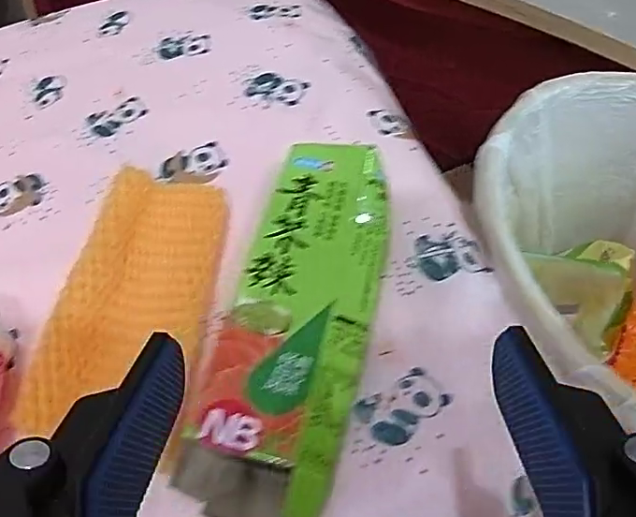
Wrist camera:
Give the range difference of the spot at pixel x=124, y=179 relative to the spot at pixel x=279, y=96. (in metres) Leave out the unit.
-0.064

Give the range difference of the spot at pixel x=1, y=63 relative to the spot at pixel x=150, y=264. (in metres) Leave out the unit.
0.116

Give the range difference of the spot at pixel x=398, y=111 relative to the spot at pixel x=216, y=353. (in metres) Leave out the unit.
0.115

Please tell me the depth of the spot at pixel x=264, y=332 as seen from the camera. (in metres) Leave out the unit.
0.213

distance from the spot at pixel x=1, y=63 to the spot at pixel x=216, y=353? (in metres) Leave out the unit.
0.300

